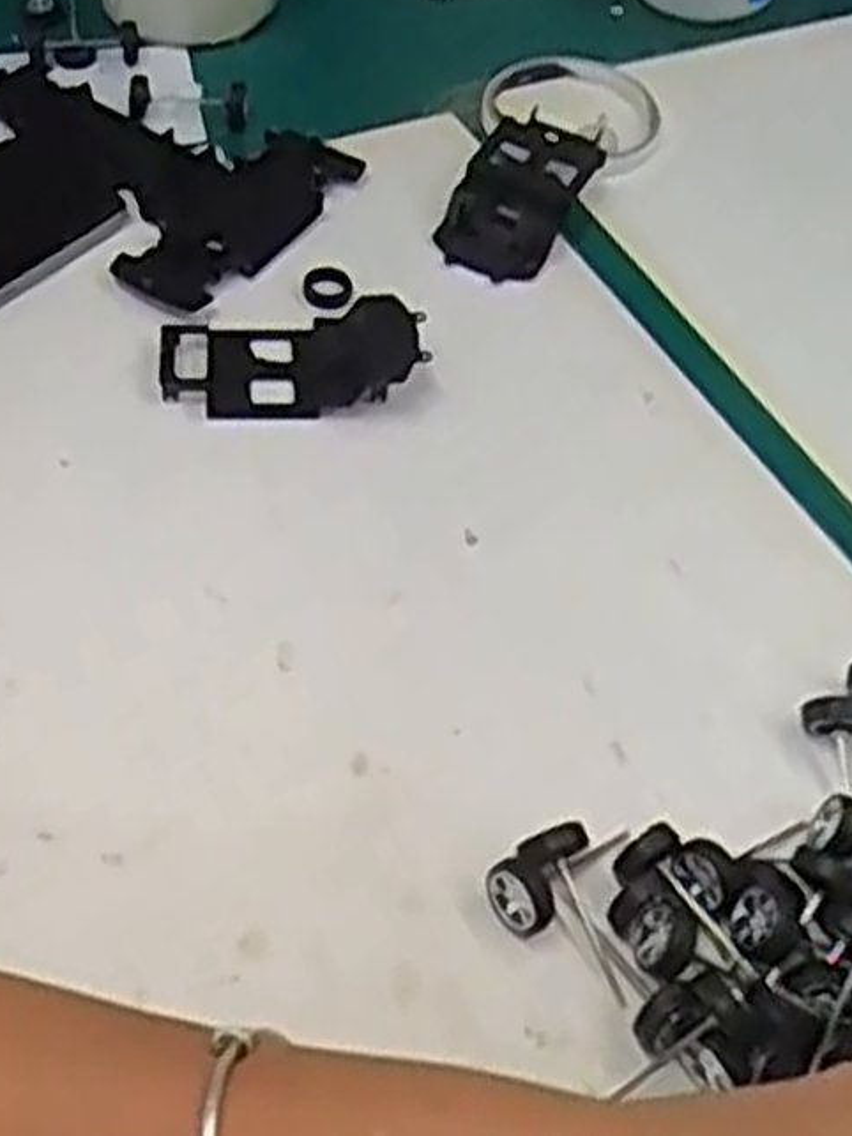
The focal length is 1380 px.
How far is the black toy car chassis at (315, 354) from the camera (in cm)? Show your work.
Edge pixels: (161, 393), (430, 354)
Actual size ≈ 10.3 cm
Size in the image = √((430 - 161)² + (393 - 354)²) = 272 px
Distance = focal length × actual size / size in the image = 1380 × 10.3 / 272 = 52.3 cm
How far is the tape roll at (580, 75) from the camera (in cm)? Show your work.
Edge pixels: (486, 82), (659, 132)
Actual size ≈ 8.4 cm
Size in the image = √((659 - 486)² + (132 - 82)²) = 180 px
Distance = focal length × actual size / size in the image = 1380 × 8.4 / 180 = 64.4 cm
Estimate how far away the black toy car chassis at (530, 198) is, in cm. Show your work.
Edge pixels: (557, 126), (471, 271)
Actual size ≈ 7.2 cm
Size in the image = √((557 - 471)² + (271 - 126)²) = 169 px
Distance = focal length × actual size / size in the image = 1380 × 7.2 / 169 = 58.8 cm
